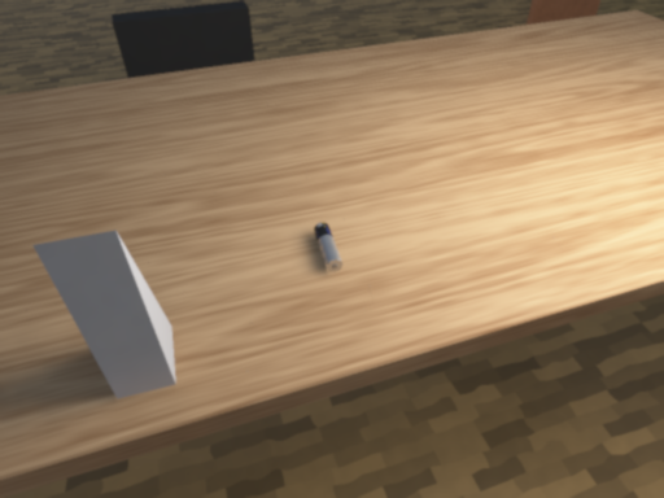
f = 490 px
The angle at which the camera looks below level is 42°.
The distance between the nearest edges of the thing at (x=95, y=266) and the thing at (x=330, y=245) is 6.5 inches.
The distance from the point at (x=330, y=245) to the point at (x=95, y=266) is 10.3 inches.
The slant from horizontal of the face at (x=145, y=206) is 0°.
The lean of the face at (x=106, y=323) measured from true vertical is 0°.
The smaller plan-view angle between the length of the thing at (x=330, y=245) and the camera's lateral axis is 77°.
